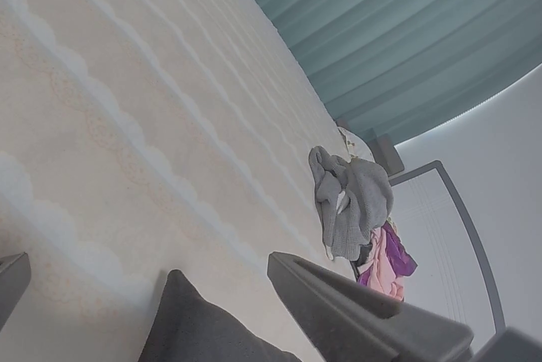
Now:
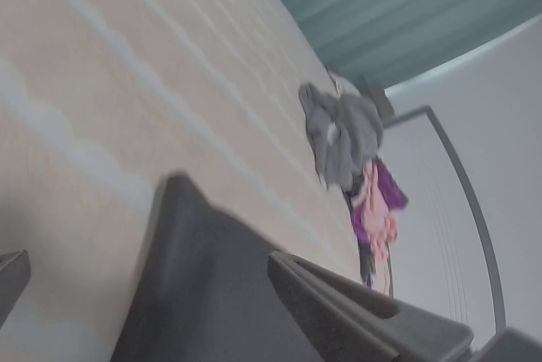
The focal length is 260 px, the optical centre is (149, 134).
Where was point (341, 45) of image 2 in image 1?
[350, 99]
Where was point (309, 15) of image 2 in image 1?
[318, 69]
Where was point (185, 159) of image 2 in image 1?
[190, 252]
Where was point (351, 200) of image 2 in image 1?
[358, 268]
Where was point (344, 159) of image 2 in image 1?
[352, 229]
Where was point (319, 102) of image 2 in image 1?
[329, 167]
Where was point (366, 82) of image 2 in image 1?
[376, 136]
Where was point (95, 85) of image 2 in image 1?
[103, 180]
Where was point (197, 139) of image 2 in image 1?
[203, 229]
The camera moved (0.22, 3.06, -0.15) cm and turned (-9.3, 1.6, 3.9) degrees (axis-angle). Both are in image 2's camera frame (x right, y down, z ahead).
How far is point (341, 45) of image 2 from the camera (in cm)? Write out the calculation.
Same point in image 1: (350, 99)
Lens distortion: too large to triangulate
Depth ≈ 127.8 cm
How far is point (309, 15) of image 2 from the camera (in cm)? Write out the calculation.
Same point in image 1: (318, 69)
Lens distortion: too large to triangulate
Depth ≈ 124.3 cm
